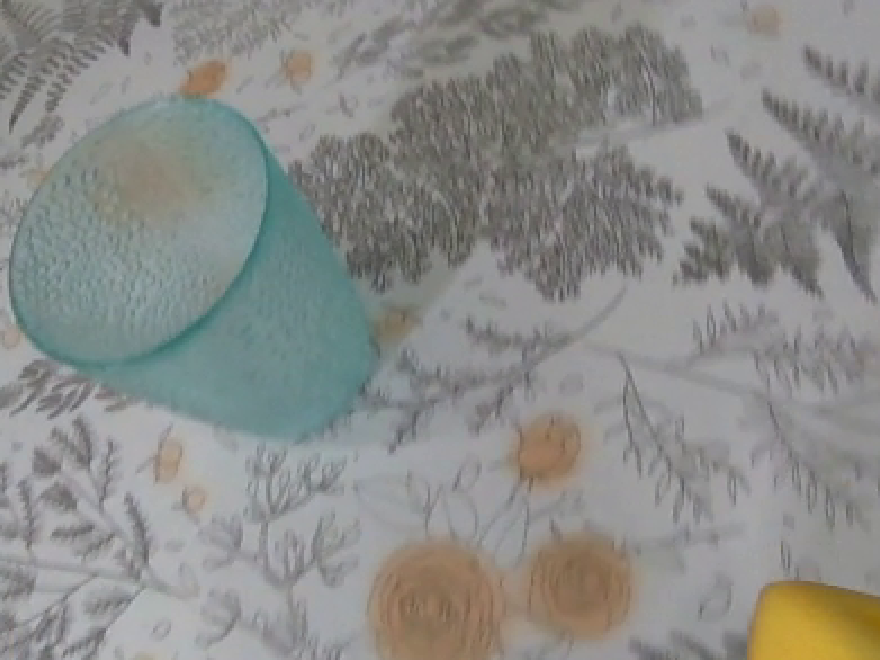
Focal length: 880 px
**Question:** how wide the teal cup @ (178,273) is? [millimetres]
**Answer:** It's about 69 millimetres across.

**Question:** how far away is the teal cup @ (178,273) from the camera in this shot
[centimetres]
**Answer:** It's roughly 28 centimetres from the lens.

